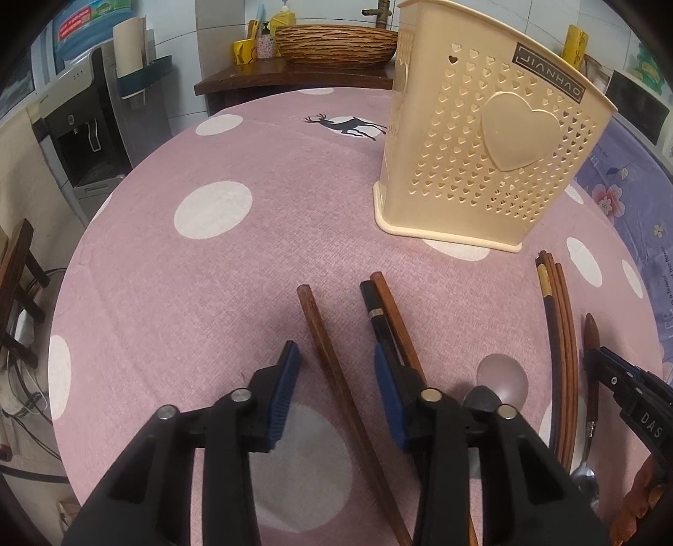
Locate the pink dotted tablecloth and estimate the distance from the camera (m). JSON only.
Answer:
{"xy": [218, 260], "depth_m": 0.157}

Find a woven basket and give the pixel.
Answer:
[336,42]

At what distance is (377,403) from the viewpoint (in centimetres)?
11.7

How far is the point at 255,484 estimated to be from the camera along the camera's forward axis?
9.0 cm

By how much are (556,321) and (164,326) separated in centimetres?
27.0

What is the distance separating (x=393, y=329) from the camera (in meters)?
0.134

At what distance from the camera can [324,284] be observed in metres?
0.153

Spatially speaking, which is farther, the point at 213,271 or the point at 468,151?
the point at 213,271

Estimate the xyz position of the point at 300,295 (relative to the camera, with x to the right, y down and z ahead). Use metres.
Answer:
(-0.021, 0.008, 0.147)

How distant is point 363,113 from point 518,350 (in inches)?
13.64

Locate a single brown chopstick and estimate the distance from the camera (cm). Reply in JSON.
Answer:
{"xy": [319, 336], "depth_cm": 13.3}

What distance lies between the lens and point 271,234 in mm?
172

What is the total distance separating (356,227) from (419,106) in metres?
0.096

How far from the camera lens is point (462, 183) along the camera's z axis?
0.138 m

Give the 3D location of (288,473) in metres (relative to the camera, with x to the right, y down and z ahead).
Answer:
(-0.023, 0.090, 0.095)

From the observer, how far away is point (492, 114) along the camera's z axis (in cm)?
9.3

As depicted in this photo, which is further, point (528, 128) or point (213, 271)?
point (213, 271)

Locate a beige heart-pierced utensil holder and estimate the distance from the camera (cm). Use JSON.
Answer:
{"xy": [483, 138], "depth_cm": 10.7}

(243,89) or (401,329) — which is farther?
(243,89)

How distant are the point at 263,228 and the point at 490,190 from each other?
0.156 m

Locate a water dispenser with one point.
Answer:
(80, 126)

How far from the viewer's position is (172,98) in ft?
1.805
